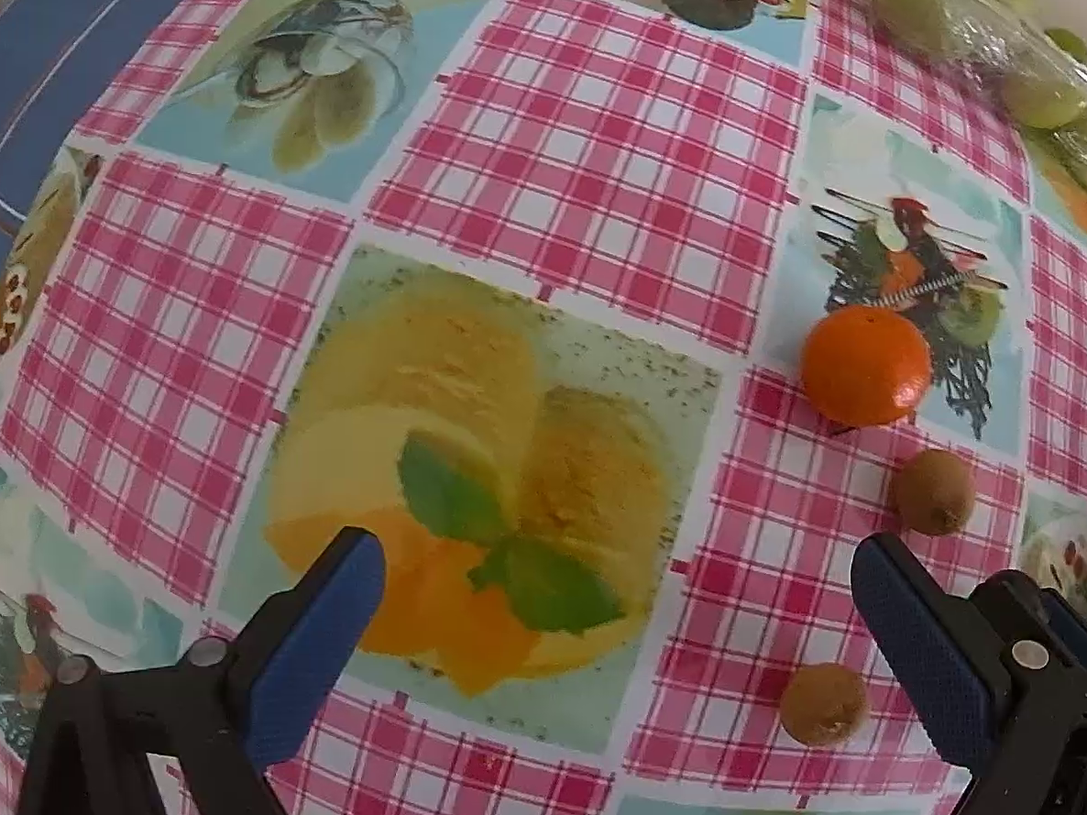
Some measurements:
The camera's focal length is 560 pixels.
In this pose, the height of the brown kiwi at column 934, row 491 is 2.2 cm.
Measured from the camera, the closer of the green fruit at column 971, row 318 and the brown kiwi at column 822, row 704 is the brown kiwi.
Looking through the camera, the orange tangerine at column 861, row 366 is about 13.6 cm away.
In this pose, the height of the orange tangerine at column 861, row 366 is 3.0 cm.
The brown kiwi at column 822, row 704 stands 2.2 cm high.
